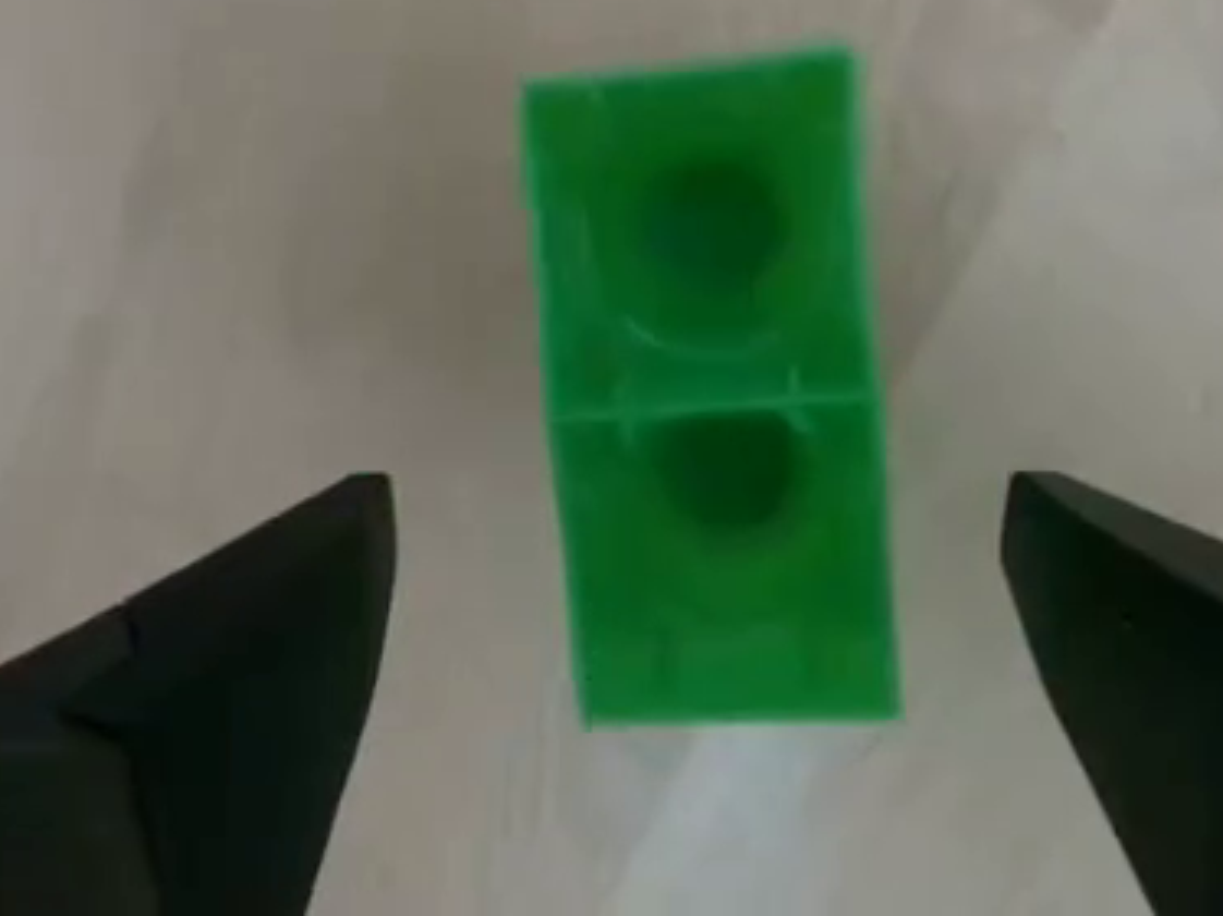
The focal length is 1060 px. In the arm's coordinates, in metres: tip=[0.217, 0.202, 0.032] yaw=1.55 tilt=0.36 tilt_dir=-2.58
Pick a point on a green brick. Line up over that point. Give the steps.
Green brick: at (714, 381)
Spot straight below the gripper: (698, 513)
Error right in the image: about 0.002 m
Error up in the image: about 0.013 m
Image right, in the arm's axes = (cos(yaw), sin(yaw)) = (cos(1.55), sin(1.55)) = (0.021, 1.000)
Image up, in the arm's axes = (-sin(yaw), cos(yaw)) = (-1.000, 0.021)
Move = error right * image right + error up * image up = 0.002 * (0.021, 1.000) + 0.013 * (-1.000, 0.021) = (-0.013, 0.002) m
Target = tip + move = (0.217, 0.202) + (-0.013, 0.002) = (0.204, 0.204) m
Length of the move = sqrt((-0.013)^2 + 0.002^2) = 0.013 m
Lined up before moving (within 0.02 m)? 0.013 < 0.02, so yes
